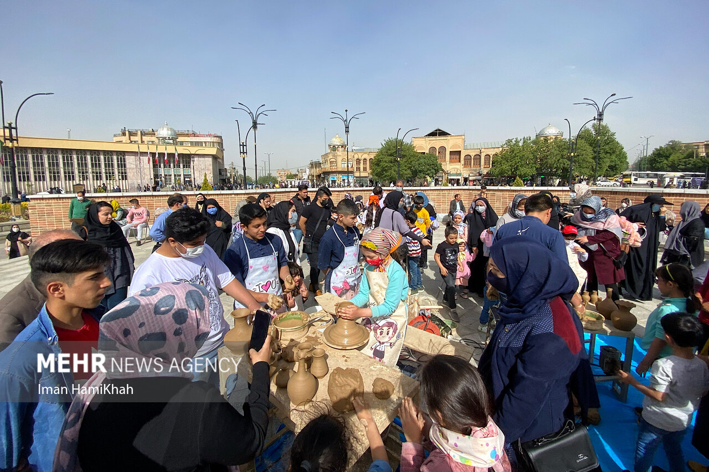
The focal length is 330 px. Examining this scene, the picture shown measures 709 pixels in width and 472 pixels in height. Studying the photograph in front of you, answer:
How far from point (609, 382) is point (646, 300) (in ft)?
10.9

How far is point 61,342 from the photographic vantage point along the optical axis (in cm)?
166

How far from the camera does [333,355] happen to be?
2.29m

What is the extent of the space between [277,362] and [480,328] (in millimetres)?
3349

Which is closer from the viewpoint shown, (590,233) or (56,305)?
(56,305)

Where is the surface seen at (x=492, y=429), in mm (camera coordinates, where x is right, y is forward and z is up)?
(600, 1438, -842)

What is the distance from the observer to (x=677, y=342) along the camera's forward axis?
2.13 m

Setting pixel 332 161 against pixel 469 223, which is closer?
pixel 469 223

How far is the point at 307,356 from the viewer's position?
2035mm

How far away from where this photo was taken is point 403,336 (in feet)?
8.80

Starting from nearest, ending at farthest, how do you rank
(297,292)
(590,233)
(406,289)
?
(406,289)
(297,292)
(590,233)

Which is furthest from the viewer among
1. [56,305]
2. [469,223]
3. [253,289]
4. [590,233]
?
[469,223]

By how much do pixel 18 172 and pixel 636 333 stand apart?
62690 mm

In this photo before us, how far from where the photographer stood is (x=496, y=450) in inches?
54.9

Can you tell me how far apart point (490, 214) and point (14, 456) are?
6.33 metres

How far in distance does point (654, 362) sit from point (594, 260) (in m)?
3.40

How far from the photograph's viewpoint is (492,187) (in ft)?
60.5

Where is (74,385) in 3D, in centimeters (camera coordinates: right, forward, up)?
(-135, 160, -72)

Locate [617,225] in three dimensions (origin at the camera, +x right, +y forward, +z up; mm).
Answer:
(3873, 4855, 155)

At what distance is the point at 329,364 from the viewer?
2189mm

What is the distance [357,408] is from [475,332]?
3.36 m

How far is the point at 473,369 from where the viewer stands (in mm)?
1476
